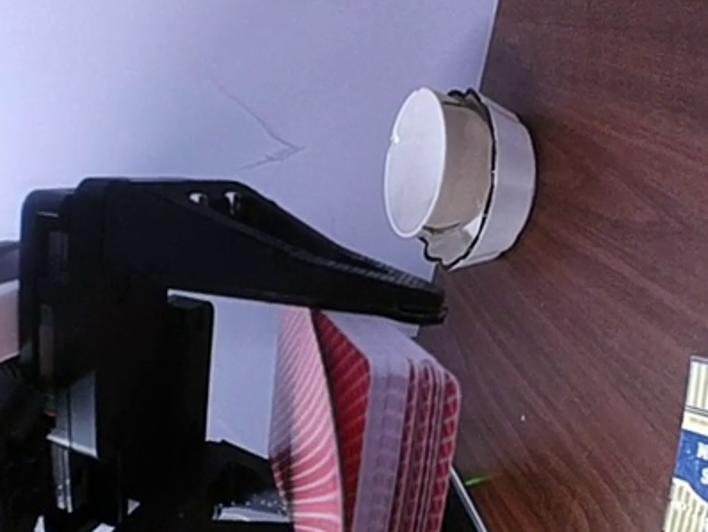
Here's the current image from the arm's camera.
Q: Let me check the distance from the spot at x=66, y=25 to the spot at x=9, y=274.
1: 14.7 centimetres 2: 41.3 centimetres 3: 24.6 centimetres
A: 2
Q: Depth check: which is nearer the camera, the spot at x=315, y=490 or the spot at x=66, y=25?
1: the spot at x=315, y=490 2: the spot at x=66, y=25
A: 1
Q: Say how far the spot at x=426, y=461 is from the spot at x=538, y=175.
1: 36.0 centimetres 2: 64.0 centimetres
A: 1
Q: Quick one: how much further out is the spot at x=538, y=175 than the spot at x=9, y=274?
1: 26.7 centimetres 2: 13.7 centimetres 3: 7.1 centimetres 4: 3.6 centimetres
A: 1
Q: Farther one, the spot at x=370, y=59 or the spot at x=664, y=367?
1: the spot at x=664, y=367 2: the spot at x=370, y=59
A: 2
Q: From this vantage point, how far off is the spot at x=426, y=461?
1: 9.8 centimetres 2: 17.6 centimetres 3: 56.3 centimetres 4: 31.5 centimetres
A: 1
